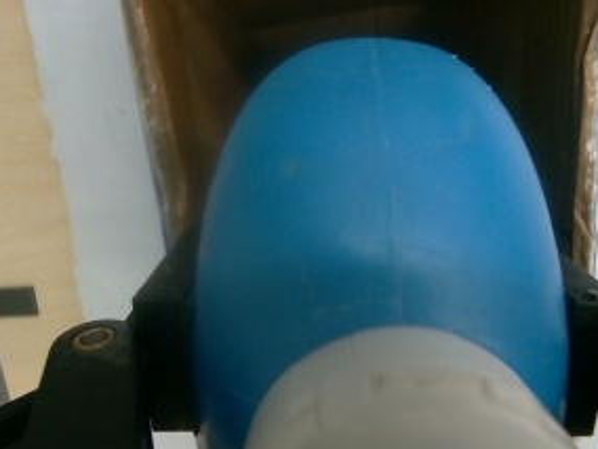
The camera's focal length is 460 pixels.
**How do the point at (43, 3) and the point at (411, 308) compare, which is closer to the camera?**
point at (411, 308)

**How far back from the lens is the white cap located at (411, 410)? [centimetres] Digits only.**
5.0

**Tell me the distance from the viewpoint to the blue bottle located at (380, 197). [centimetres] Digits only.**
6.8

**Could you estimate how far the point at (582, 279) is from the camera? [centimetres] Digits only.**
7.8

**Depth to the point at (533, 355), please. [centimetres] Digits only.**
6.9

